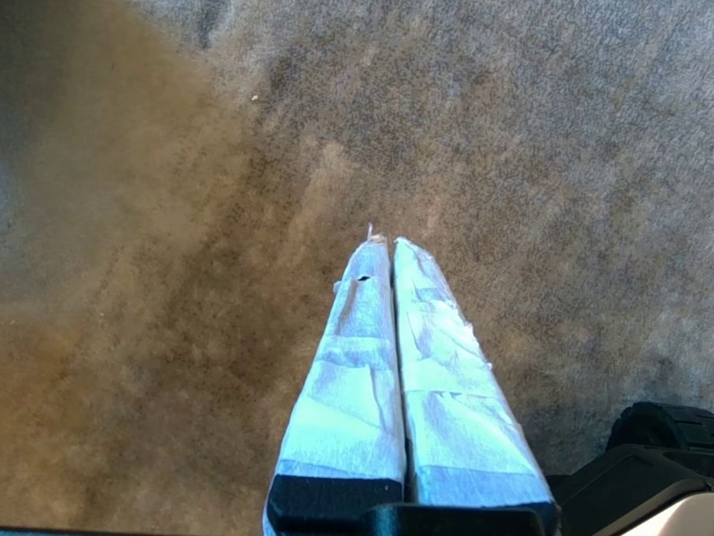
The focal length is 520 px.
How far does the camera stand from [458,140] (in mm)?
552

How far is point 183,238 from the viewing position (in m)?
0.544

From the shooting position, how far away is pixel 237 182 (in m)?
0.544

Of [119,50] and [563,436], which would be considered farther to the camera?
[563,436]

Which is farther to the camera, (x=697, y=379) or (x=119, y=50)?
(x=697, y=379)

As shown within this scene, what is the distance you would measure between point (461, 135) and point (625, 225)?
7.91 inches

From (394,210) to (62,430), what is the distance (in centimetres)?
43.0

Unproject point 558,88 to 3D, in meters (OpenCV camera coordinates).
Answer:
(0.211, -0.188, 0.555)

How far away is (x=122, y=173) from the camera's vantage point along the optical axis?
21.21 inches

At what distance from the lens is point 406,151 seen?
1.806ft

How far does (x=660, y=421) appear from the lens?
1.596ft

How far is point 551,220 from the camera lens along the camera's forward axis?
22.03 inches

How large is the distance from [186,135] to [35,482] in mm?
412

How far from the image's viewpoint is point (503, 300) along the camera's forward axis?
1.840ft

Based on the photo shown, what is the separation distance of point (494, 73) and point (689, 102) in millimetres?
210

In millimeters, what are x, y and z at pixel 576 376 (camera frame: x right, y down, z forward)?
(238, 118, 568)

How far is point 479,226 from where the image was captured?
0.557 metres

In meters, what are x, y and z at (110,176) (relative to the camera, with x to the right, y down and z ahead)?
(-0.259, -0.095, 0.538)

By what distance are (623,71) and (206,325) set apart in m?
0.515

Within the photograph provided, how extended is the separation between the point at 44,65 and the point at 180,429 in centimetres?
40.8
